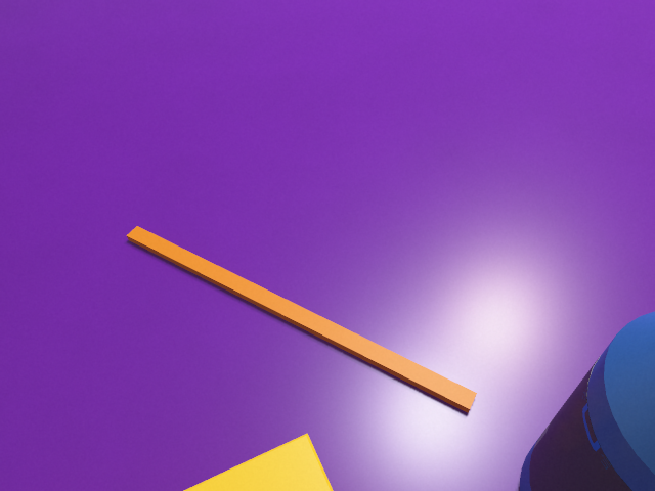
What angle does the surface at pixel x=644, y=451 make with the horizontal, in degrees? 56
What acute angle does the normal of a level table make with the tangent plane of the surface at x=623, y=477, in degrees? 1
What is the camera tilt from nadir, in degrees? 40
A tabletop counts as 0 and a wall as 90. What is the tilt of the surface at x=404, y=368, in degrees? 1
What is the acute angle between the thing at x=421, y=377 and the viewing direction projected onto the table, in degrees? 58
